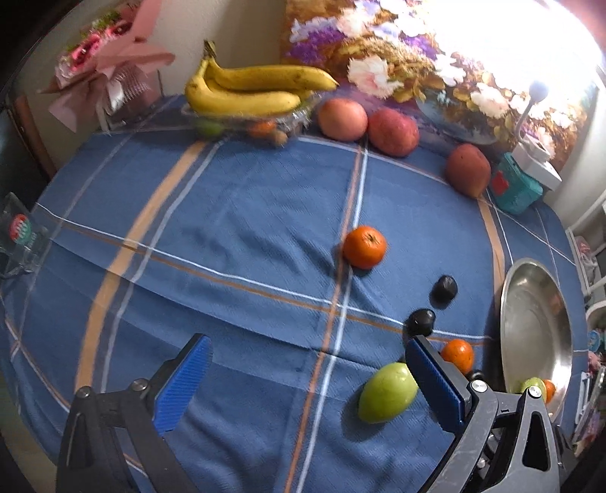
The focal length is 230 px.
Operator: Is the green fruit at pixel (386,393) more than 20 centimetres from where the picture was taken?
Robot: No
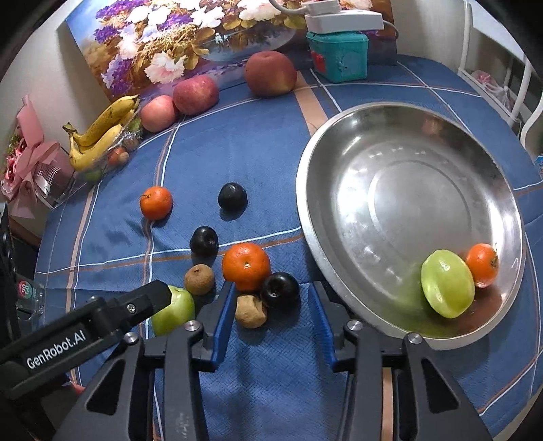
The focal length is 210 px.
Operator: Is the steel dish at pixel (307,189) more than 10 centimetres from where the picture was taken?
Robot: Yes
